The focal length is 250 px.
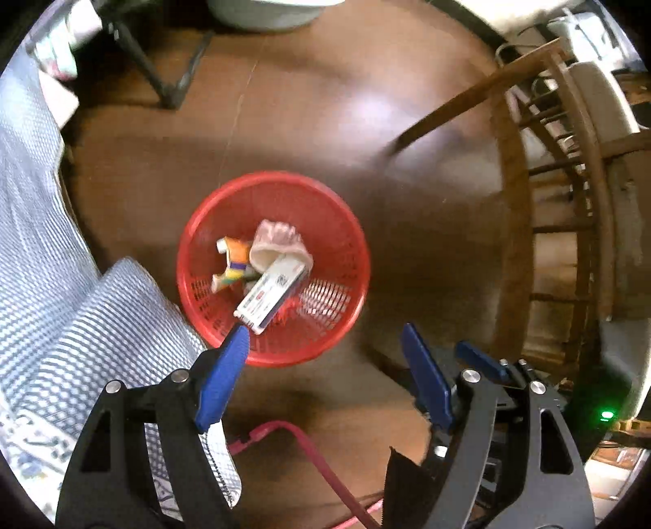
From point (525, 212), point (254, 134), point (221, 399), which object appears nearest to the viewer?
point (221, 399)

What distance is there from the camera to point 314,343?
10.78 inches

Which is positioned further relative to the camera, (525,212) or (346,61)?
(346,61)

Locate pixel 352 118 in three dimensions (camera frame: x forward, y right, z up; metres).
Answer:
(0.488, 0.057, 0.315)

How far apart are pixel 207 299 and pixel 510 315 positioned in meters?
0.371

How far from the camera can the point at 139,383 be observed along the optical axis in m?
0.136

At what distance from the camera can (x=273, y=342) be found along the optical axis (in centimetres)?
29.0

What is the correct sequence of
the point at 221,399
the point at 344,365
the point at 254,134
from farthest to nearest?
1. the point at 344,365
2. the point at 254,134
3. the point at 221,399

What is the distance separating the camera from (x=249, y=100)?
0.417 metres

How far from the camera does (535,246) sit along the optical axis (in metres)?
0.222

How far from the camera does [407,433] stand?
0.527 m

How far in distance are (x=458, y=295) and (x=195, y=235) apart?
596mm

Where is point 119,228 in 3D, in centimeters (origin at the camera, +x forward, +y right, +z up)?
(34.0, -37.9, 5.8)

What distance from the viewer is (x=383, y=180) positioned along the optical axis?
0.508 metres

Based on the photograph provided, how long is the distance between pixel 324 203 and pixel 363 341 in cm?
31.2

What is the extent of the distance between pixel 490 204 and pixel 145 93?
953mm

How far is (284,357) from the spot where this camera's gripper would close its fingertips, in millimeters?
151

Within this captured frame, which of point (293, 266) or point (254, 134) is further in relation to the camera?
point (254, 134)

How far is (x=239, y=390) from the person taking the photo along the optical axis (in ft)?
1.318

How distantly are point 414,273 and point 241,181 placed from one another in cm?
41.7

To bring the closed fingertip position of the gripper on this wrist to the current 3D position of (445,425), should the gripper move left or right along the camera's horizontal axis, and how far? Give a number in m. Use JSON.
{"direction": "right", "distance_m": 0.039}

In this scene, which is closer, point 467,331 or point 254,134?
point 254,134

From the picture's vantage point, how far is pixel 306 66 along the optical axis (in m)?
0.455

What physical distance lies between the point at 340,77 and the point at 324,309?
525 millimetres

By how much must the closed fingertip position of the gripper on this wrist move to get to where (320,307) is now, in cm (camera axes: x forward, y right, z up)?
(19.7, -0.7, -2.7)

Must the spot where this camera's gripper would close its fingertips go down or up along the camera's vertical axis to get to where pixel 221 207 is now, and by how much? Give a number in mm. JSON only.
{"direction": "up", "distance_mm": 93}

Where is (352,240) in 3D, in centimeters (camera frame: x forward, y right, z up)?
(29.0, 3.1, 2.3)
